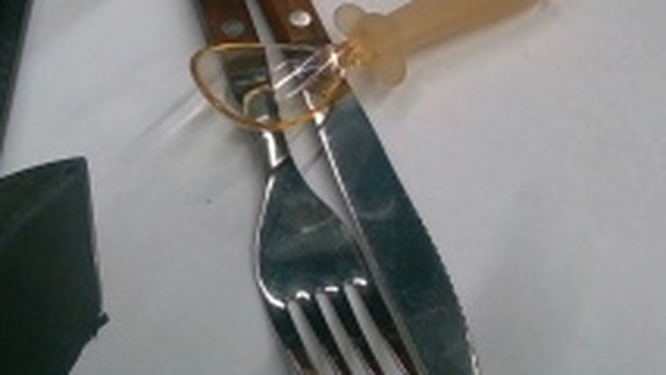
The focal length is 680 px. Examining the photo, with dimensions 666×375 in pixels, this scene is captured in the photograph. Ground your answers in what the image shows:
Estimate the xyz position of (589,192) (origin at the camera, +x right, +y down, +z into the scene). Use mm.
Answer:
(66, 1, 173)

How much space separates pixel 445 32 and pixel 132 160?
0.09 metres

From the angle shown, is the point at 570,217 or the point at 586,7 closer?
the point at 570,217

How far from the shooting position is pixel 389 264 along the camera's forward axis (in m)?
0.15

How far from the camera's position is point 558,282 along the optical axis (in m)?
0.16

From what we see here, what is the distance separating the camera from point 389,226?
6.13 inches

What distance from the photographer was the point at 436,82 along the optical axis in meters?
0.19

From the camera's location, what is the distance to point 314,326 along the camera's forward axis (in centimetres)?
14.3

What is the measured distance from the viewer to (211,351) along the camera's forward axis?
14.0cm

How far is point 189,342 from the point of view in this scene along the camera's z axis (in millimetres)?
141

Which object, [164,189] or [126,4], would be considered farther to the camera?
[126,4]

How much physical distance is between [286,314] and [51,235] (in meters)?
0.07

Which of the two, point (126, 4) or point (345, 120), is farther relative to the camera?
point (126, 4)

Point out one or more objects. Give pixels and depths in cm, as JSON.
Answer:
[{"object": "wood-handled fork", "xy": [307, 248], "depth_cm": 15.2}, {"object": "small amber spoon", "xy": [433, 14], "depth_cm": 18.8}]

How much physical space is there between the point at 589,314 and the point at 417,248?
0.135 ft

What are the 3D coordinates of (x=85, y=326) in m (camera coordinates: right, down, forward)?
(-0.031, 0.018, 0.088)

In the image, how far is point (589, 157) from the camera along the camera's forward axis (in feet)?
0.59

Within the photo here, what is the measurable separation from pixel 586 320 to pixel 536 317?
12mm
